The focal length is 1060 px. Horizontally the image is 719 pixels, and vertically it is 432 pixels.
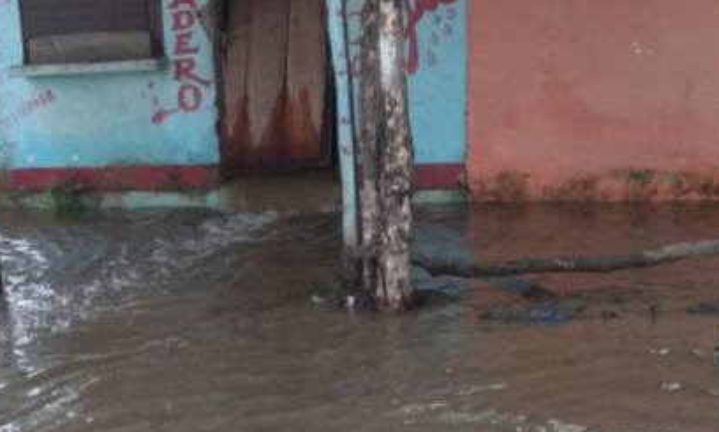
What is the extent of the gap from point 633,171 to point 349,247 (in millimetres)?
3140

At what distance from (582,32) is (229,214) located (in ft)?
10.1

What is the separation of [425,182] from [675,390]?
14.2ft

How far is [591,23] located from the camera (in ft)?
26.2

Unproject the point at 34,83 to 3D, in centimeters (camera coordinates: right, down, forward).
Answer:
(-287, -117, 913)

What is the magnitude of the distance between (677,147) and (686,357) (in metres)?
3.61

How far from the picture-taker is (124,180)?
9170mm

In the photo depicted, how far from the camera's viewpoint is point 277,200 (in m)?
8.81

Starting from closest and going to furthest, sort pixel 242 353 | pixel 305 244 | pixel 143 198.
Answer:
pixel 242 353, pixel 305 244, pixel 143 198

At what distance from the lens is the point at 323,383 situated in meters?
4.62

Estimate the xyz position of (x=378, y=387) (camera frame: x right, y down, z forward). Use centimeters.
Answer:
(8, 73, 454)

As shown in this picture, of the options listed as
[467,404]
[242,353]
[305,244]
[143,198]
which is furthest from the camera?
[143,198]

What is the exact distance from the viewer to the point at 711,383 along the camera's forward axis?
14.3 feet

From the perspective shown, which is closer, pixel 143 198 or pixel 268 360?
pixel 268 360

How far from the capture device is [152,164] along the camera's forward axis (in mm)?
9100

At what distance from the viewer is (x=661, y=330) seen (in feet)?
16.6

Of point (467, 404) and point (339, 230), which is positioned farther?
point (339, 230)

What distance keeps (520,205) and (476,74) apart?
3.44 feet

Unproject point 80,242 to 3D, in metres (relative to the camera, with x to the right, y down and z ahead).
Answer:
(-2.15, 0.20, 7.97)

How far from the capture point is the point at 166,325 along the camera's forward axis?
5.64m

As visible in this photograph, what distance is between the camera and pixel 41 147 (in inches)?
366

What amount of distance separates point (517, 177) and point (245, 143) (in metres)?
2.42

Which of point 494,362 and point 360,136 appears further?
point 360,136
